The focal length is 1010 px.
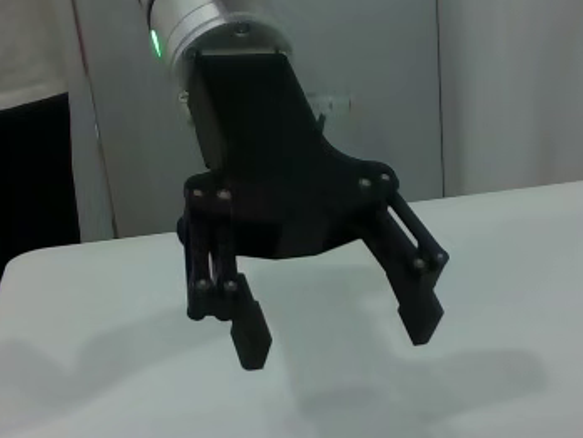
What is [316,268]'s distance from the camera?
0.707 meters

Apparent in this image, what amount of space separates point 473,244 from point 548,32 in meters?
0.701

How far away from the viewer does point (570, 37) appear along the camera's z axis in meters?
1.284

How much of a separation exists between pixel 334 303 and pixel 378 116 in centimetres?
124.5

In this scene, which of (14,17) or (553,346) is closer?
(553,346)

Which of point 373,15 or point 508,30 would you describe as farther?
point 373,15

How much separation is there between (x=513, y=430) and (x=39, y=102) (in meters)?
0.757

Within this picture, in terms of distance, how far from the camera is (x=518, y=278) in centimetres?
67.3

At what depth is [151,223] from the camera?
6.174 feet

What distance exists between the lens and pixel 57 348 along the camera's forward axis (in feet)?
2.009

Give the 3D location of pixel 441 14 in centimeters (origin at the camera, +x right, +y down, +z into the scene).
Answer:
(26.3, -35.8, 179.4)

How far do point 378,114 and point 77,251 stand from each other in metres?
1.166

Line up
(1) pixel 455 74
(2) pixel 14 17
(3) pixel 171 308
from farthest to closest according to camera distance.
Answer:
1. (1) pixel 455 74
2. (2) pixel 14 17
3. (3) pixel 171 308

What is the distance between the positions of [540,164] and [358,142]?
0.493m

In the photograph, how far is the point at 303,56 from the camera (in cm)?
181.3

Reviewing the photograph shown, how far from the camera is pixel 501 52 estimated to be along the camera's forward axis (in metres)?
1.530

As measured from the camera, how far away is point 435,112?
187.1 centimetres

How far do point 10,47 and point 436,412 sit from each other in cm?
70.3

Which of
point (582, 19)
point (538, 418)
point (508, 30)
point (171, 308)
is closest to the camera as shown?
point (538, 418)

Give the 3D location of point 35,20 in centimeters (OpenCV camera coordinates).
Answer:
(-26.8, -20.7, 107.7)

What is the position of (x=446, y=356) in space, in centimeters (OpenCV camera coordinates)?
(8.9, 7.9, 57.5)

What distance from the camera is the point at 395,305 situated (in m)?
0.644

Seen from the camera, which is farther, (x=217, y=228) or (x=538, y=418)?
(x=538, y=418)
